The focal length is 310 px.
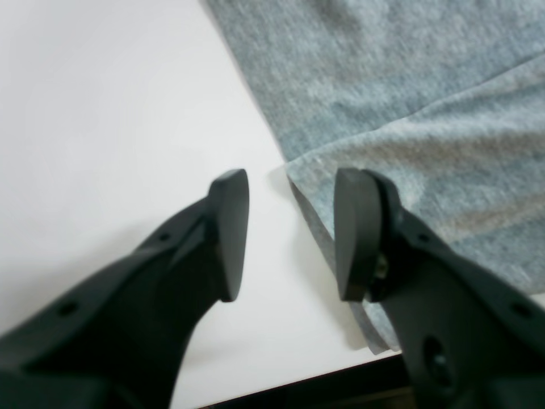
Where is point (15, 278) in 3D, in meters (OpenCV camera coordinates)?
(-0.220, 0.064, 0.282)

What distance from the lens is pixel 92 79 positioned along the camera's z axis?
8.61 inches

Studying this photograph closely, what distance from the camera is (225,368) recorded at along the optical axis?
232mm

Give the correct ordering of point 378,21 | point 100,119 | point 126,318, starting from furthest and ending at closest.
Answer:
point 100,119, point 378,21, point 126,318

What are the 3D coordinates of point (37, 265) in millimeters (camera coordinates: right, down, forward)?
(-193, 51, 271)

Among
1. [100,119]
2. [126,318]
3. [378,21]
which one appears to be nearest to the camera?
[126,318]

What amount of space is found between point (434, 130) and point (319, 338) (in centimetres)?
14.7

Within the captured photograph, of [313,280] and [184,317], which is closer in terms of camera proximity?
[184,317]

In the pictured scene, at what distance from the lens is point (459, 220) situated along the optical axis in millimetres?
148

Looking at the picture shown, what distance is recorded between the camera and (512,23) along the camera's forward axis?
0.435 feet

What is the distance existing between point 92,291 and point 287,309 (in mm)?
158

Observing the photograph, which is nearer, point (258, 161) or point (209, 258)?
point (209, 258)

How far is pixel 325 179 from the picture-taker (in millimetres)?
164

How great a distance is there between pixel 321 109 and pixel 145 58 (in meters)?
0.118

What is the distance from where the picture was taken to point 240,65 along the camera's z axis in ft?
0.608

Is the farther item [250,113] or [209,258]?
[250,113]

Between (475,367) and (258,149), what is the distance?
158 mm

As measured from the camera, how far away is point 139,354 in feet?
0.230

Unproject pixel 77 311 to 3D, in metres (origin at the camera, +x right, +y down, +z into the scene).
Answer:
(-0.036, 0.020, 0.061)

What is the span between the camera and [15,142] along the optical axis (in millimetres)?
252

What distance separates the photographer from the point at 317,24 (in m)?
0.166

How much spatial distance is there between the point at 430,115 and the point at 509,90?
0.036m
